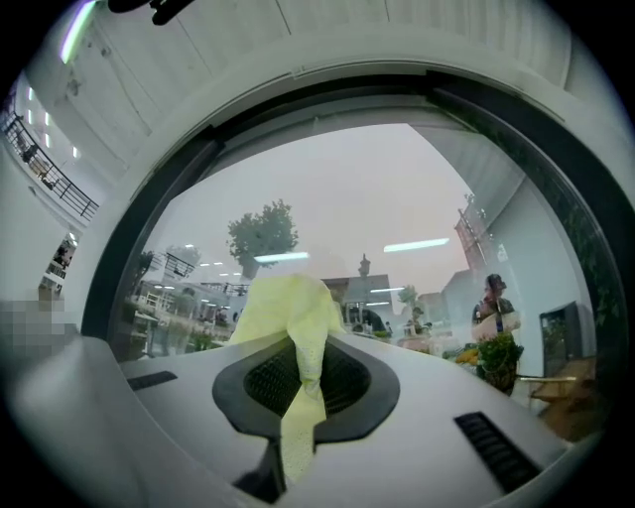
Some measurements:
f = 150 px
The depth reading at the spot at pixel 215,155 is 0.92 m.
